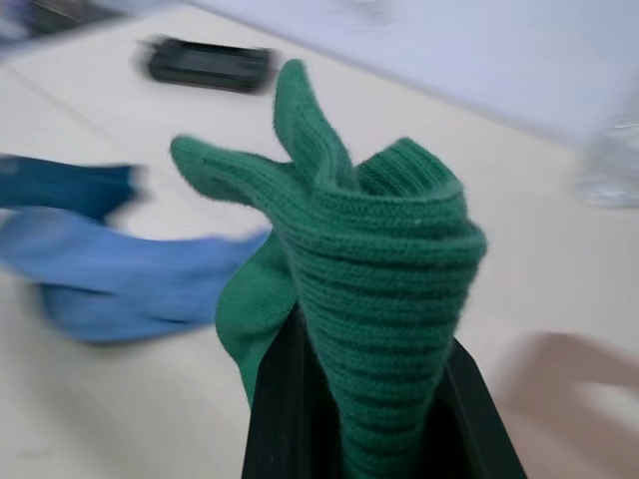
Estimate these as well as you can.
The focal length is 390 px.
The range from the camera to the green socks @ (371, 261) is 5.2cm.
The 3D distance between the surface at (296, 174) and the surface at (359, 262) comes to 2.4cm.
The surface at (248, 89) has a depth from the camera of 60.9cm.
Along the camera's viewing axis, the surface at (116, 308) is 31.8cm out.
